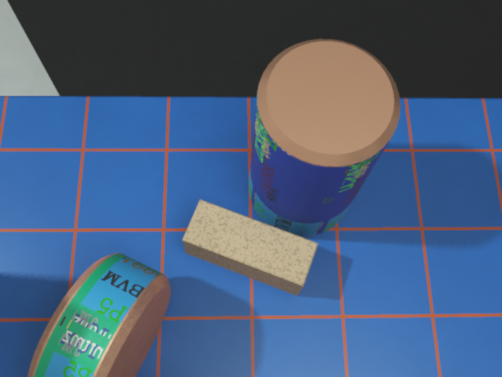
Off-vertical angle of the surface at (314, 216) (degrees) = 0
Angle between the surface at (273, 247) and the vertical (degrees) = 90
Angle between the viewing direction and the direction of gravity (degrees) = 21
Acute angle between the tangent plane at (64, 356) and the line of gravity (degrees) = 69
